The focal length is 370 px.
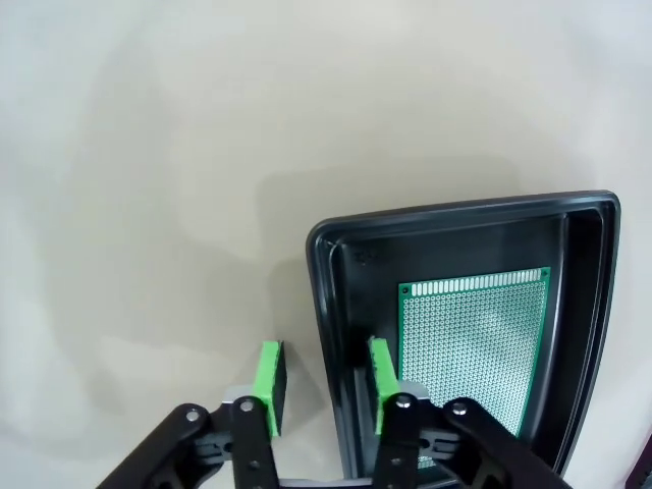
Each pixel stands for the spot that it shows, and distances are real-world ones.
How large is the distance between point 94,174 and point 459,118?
0.16 metres

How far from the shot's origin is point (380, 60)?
13.4cm

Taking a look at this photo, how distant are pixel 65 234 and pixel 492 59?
0.696ft

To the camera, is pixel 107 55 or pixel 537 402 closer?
pixel 107 55

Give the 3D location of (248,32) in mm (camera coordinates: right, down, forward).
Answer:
(-32, -88, 129)

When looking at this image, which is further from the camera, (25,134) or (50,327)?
(50,327)

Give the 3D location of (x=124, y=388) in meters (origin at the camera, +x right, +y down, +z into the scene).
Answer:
(-0.107, 0.074, 0.165)

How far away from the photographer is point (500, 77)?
5.41 inches

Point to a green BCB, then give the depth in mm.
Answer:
[478,341], 167 mm

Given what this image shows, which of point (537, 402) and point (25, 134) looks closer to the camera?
point (25, 134)

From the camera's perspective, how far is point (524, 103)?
141mm

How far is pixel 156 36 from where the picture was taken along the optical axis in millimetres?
126

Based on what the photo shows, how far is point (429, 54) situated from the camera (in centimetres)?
13.4

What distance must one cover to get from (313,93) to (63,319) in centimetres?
16.5

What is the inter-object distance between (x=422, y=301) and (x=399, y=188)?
0.05 meters

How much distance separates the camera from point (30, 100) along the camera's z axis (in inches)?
4.97

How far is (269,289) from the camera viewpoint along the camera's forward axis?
156mm

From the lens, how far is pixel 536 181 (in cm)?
15.0
